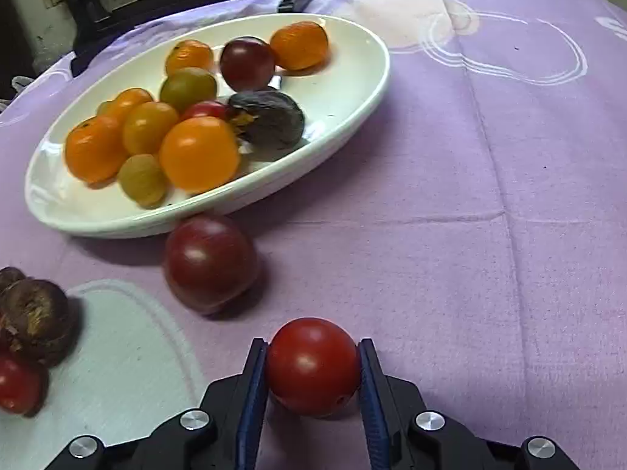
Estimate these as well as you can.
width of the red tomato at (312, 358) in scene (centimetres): 3
